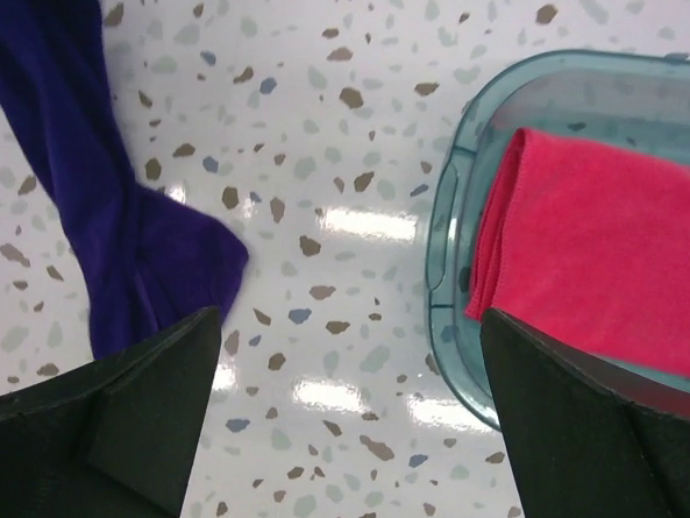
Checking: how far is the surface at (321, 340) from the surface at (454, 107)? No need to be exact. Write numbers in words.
Twenty-two centimetres.
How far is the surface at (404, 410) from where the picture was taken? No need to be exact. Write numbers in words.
Thirty-six centimetres.
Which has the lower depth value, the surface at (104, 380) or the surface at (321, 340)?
The surface at (104, 380).
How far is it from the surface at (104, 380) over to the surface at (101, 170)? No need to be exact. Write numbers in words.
Thirty-two centimetres.
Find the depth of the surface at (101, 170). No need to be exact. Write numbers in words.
Thirty-six centimetres.
